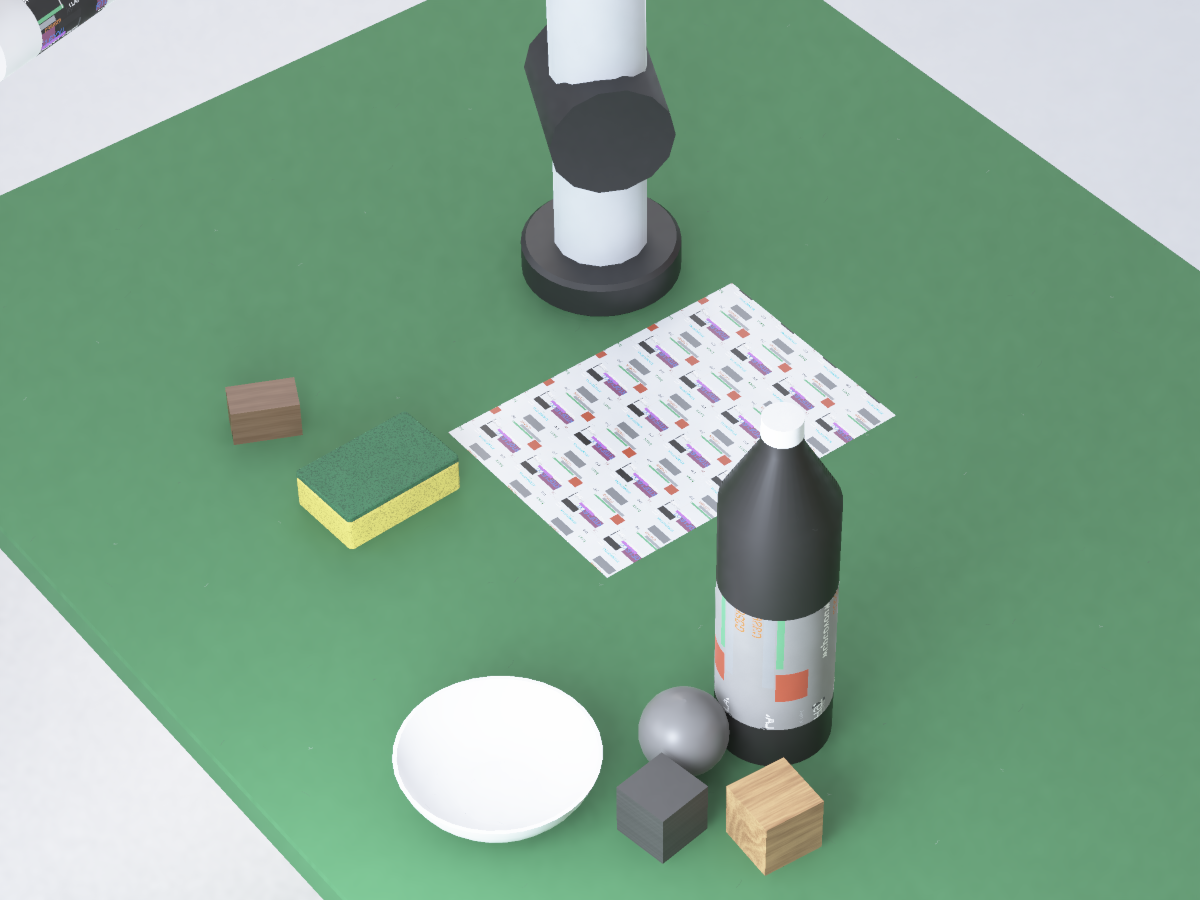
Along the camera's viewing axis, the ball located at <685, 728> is two hundred fifty-two centimetres out.
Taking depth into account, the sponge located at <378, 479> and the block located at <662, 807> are forty-one centimetres apart.
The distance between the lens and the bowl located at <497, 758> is two hundred fifty-seven centimetres.
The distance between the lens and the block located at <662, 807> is two hundred forty-eight centimetres.
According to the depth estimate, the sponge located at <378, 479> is two hundred seventy-four centimetres from the camera.
